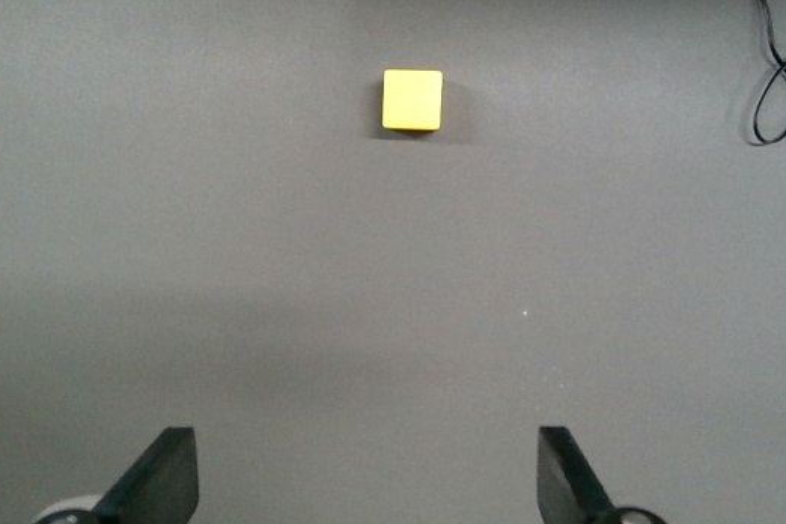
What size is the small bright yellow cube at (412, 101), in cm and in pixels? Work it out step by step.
Physical span ≈ 5.1 cm
Edges: (412, 70), (412, 130)
Apparent span = 130 − 70 = 60 px
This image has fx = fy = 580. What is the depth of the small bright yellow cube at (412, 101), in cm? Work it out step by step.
Depth = focal length × physical span / apparent span = 580 × 5.1 / 60 = 49.3 cm
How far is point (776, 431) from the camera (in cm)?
59.4
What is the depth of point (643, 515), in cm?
10.4
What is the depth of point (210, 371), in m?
0.606
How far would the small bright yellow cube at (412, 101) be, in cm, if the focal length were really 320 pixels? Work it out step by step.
Depth = focal length × physical span / apparent span = 320 × 5.1 / 60 = 27.2 cm
